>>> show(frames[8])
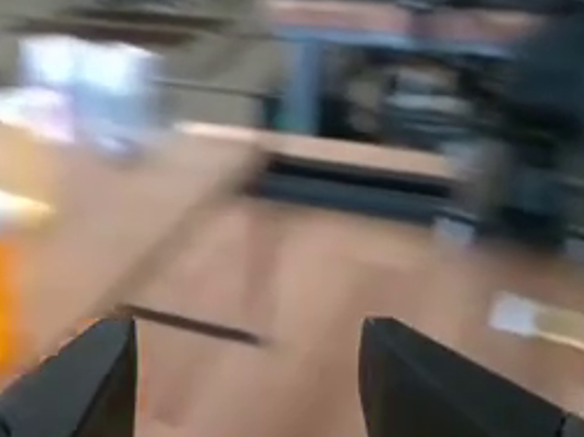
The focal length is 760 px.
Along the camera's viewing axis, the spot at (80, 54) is 43.7 centimeters out.
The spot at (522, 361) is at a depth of 53.4 centimeters.
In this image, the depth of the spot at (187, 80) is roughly 374.1 centimeters.
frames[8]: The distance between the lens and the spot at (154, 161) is 43.9 centimeters.
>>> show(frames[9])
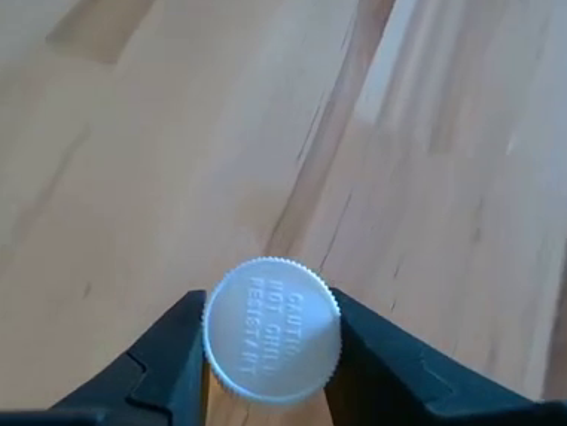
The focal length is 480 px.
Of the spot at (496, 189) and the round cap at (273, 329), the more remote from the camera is the spot at (496, 189).
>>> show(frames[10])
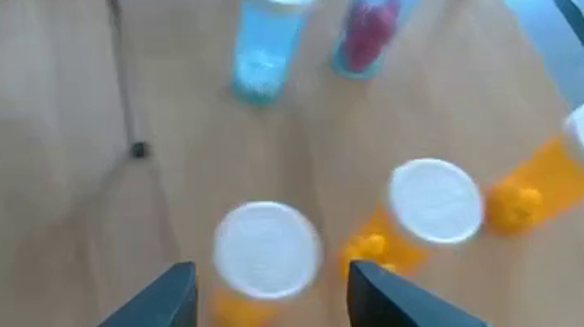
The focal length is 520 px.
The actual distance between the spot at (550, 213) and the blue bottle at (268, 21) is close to 12.7 centimeters.
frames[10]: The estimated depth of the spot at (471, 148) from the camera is 23.3 centimeters.
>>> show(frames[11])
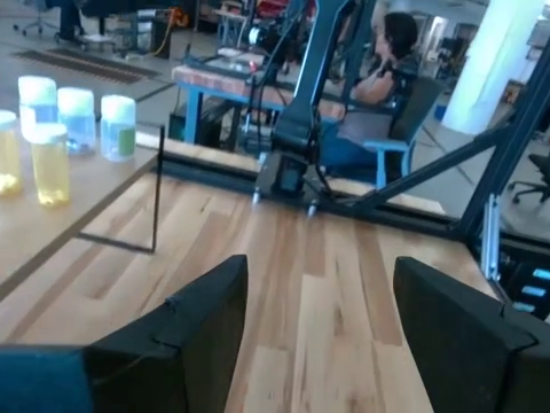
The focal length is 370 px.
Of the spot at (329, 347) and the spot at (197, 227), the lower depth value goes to the spot at (329, 347).
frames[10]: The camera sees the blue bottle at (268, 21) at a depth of 18.5 centimeters.
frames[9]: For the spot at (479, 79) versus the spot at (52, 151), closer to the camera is the spot at (52, 151).
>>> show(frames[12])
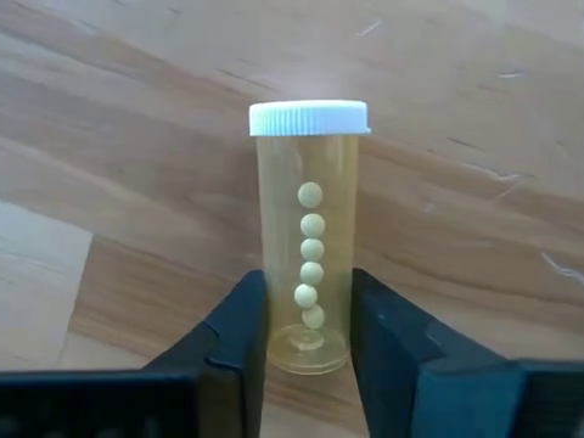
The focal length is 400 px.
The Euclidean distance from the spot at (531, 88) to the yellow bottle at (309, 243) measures 7.0 centimeters.
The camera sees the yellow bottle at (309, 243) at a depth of 8.9 centimeters.
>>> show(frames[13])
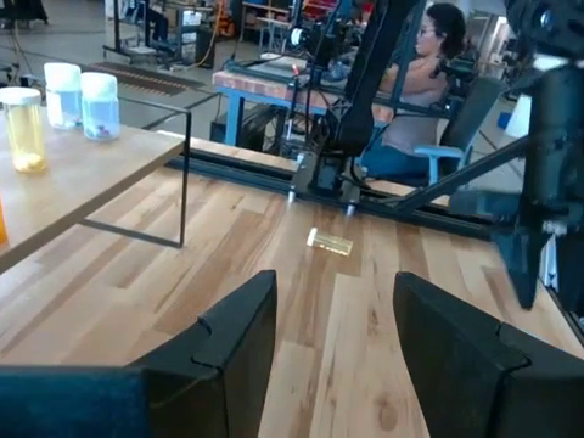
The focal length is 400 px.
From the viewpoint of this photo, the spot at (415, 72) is 160.4 centimeters away.
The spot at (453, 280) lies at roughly 56.3 centimeters from the camera.
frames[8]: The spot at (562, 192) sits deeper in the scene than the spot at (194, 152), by 23.1 centimeters.
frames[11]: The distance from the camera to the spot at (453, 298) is 7.5 centimeters.
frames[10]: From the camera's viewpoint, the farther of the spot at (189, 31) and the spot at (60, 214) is the spot at (60, 214).
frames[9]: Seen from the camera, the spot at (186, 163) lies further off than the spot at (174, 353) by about 10.1 centimeters.
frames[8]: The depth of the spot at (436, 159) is 83.4 centimeters.
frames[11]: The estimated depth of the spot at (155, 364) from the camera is 4.8 centimeters.
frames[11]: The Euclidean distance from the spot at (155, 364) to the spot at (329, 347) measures 41.2 centimeters.
